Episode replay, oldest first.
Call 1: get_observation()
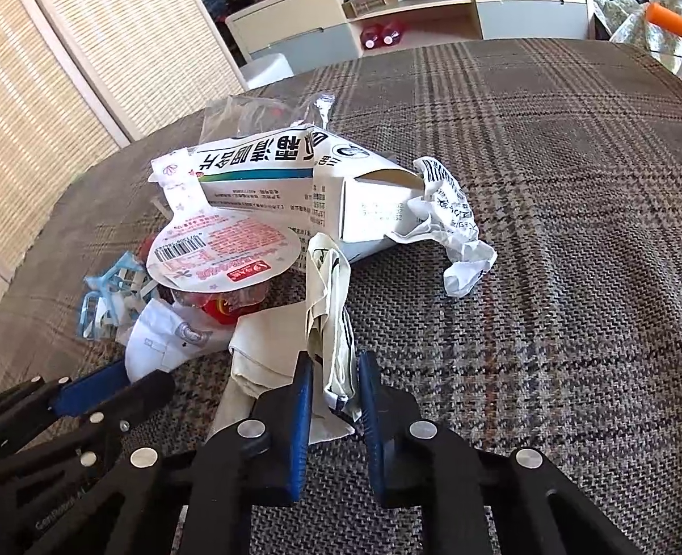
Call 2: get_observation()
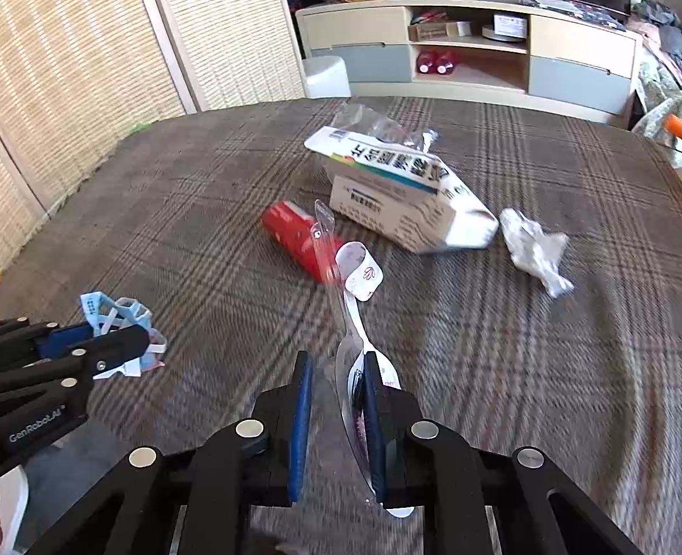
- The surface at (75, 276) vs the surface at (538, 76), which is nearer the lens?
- The surface at (75, 276)
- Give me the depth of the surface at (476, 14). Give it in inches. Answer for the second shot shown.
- ~44.4 inches
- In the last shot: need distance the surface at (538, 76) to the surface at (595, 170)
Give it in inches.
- ~45.6 inches
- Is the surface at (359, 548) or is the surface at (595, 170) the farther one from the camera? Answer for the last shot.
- The surface at (595, 170)
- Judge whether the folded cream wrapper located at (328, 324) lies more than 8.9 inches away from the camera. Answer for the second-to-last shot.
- Nope
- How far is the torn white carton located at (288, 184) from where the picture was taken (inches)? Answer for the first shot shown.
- ~6.1 inches
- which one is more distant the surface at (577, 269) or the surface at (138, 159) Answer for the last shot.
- The surface at (138, 159)
